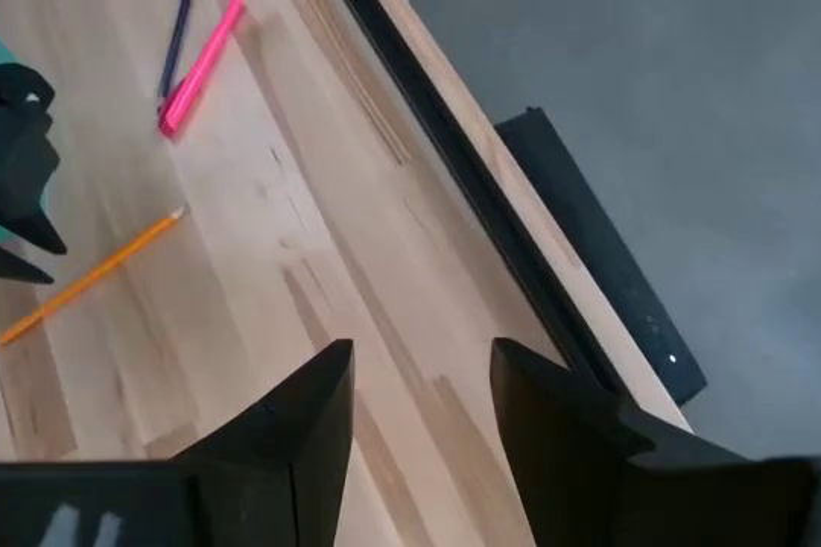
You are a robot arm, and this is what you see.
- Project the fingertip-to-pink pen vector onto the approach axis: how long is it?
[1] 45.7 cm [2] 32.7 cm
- 2
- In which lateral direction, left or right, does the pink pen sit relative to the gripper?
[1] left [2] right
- 1
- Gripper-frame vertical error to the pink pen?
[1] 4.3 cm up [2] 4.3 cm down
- 1
